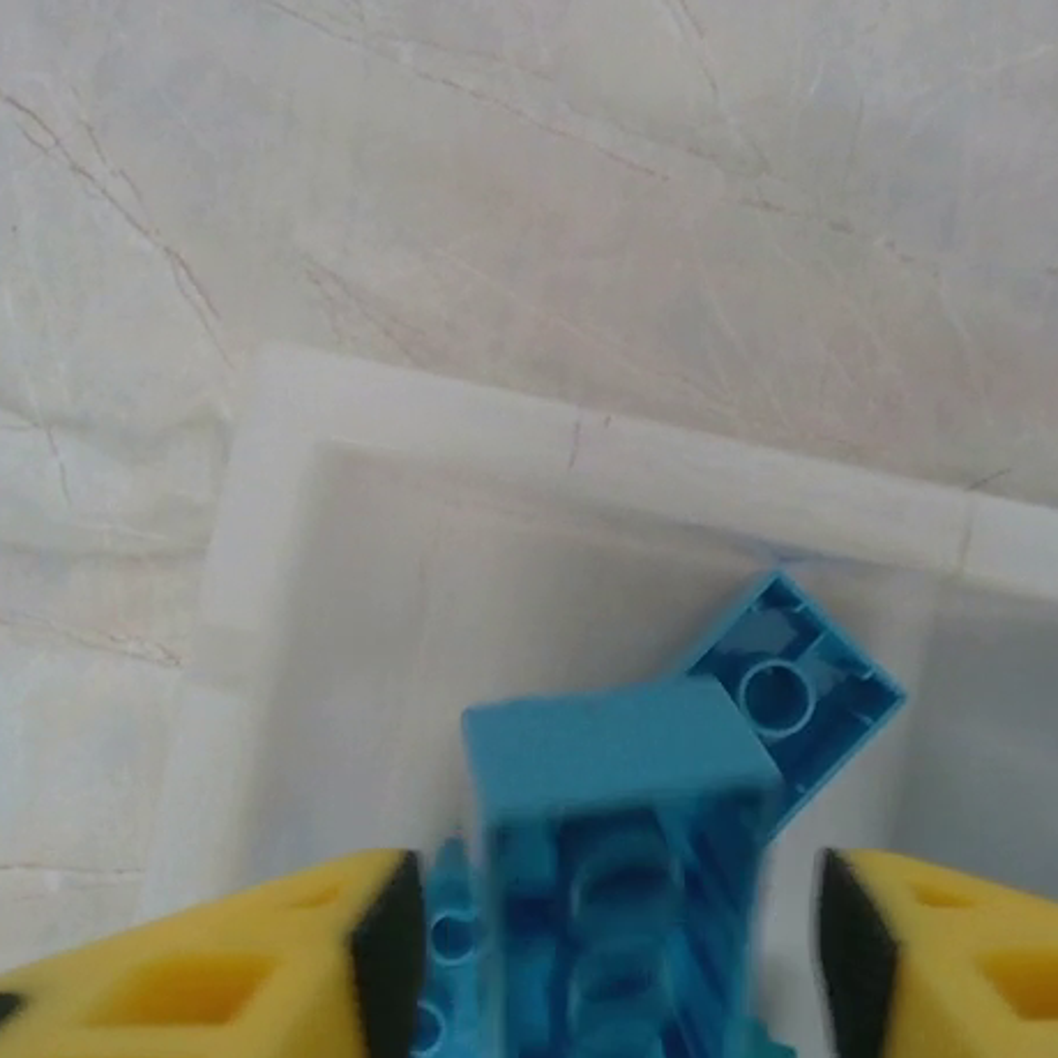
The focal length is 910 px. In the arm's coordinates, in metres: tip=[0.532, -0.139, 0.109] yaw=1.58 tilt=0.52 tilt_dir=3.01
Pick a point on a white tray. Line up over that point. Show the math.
White tray: pixel (584, 443)
Spot straight below the gripper: (587, 767)
Error right in the picture: about -0.004 m
Error up in the picture: about 0.048 m
Picture right, in the arm's axes = (cos(yaw), sin(yaw)) = (cos(1.58), sin(1.58)) = (-0.009, 1.000)
Picture up, in the arm's axes = (-sin(yaw), cos(yaw)) = (-1.000, -0.009)
Move = error right * picture right + error up * picture up = -0.004 * (-0.009, 1.000) + 0.048 * (-1.000, -0.009) = (-0.048, -0.004) m
Target = tip + move = (0.532, -0.139) + (-0.048, -0.004) = (0.484, -0.143) m
Distance to move = sqrt((-0.048)^2 + (-0.004)^2) = 0.048 m
Lined up before the move (within 0.02 m)? 0.048 >= 0.02, so no
